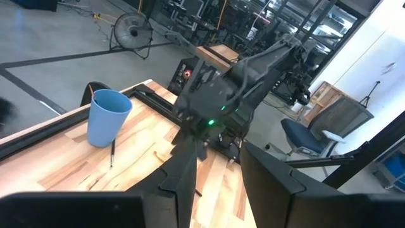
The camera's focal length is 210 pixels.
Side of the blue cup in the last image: left.
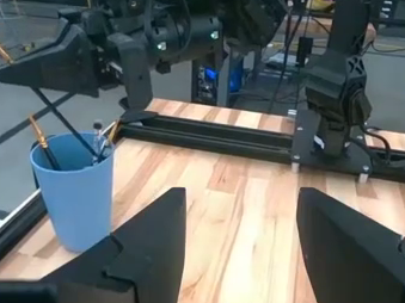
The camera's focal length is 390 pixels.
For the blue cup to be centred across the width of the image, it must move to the right.
